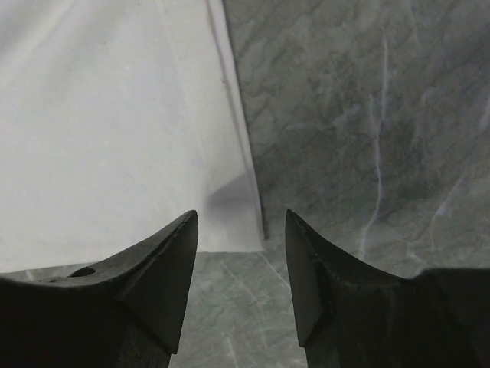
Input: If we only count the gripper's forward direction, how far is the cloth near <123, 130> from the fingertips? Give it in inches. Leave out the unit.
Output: 1.6
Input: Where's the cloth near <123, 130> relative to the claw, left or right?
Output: left
